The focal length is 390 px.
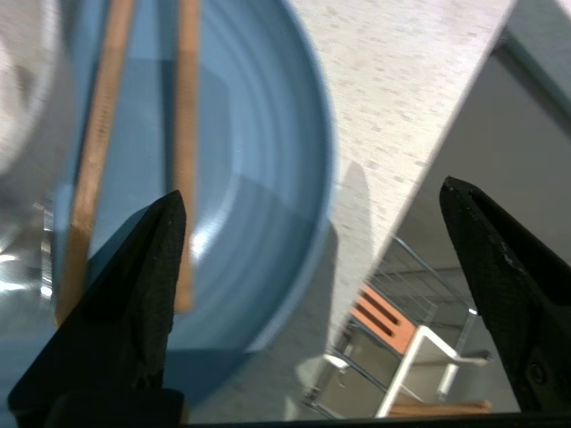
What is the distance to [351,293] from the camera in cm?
16.8

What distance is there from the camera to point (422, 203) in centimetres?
60.7

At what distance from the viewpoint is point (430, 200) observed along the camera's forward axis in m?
0.602

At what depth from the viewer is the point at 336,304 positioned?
0.166 m

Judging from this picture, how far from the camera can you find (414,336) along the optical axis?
1.539 ft

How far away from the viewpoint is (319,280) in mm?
168

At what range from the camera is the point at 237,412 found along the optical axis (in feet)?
0.482

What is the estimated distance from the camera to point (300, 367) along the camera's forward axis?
15.5 cm

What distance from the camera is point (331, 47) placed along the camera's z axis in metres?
0.194
